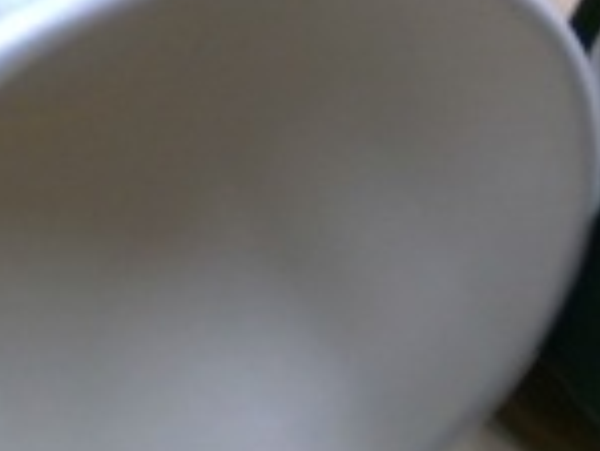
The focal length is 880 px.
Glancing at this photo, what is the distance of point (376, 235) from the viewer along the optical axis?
11.5cm

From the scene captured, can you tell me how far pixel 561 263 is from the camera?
0.308 feet

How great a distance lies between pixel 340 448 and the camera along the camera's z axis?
117mm

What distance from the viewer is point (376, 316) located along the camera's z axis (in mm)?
117

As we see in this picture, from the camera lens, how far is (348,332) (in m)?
0.118

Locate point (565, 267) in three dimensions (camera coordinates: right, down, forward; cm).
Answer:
(2.5, 0.4, 9.4)

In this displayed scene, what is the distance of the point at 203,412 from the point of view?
0.116 meters

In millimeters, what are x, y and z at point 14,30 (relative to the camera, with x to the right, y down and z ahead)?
(-20, -14, 58)

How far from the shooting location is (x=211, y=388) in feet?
0.384

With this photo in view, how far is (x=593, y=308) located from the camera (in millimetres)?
95

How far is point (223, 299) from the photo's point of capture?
4.73 inches
